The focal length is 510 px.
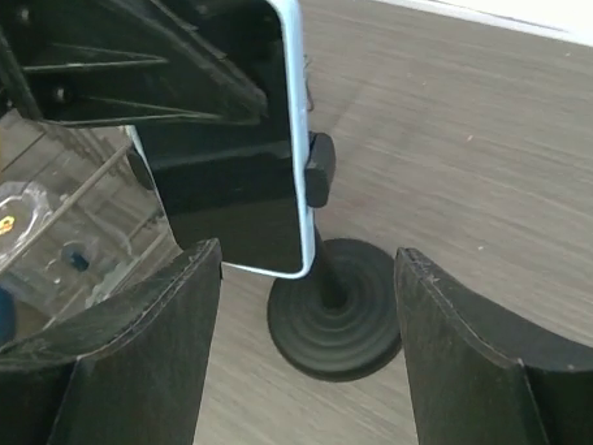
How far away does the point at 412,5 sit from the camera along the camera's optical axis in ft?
1.941

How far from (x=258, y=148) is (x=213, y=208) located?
0.045 m

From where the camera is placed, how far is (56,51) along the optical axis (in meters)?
0.172

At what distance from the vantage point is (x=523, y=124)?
45.8 cm

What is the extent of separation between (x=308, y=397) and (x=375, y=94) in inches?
12.13

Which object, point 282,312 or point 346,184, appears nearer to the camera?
point 282,312

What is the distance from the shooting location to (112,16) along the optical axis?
159 mm

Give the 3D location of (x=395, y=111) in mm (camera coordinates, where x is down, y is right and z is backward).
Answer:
(-111, 99, -501)

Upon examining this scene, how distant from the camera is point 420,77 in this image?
520mm

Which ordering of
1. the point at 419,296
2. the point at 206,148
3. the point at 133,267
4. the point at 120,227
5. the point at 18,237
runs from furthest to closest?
the point at 120,227 → the point at 133,267 → the point at 18,237 → the point at 206,148 → the point at 419,296

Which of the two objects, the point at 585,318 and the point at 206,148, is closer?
the point at 206,148

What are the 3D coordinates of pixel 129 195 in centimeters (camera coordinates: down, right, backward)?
(-2.7, -16.4, -50.7)

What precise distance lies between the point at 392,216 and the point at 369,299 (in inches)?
3.36

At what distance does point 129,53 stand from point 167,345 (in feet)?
0.363

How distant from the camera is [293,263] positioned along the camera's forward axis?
0.799 feet

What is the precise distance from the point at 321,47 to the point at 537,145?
26.9cm

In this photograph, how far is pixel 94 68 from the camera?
173 mm

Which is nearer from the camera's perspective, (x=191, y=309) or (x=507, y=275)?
(x=191, y=309)

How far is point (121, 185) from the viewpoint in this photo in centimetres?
51.7

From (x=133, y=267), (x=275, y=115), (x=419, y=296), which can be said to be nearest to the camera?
(x=419, y=296)

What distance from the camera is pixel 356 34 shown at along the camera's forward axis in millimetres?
580

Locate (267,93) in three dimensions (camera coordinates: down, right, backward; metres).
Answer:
(-0.046, -0.010, -0.177)

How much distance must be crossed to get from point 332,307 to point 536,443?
328mm
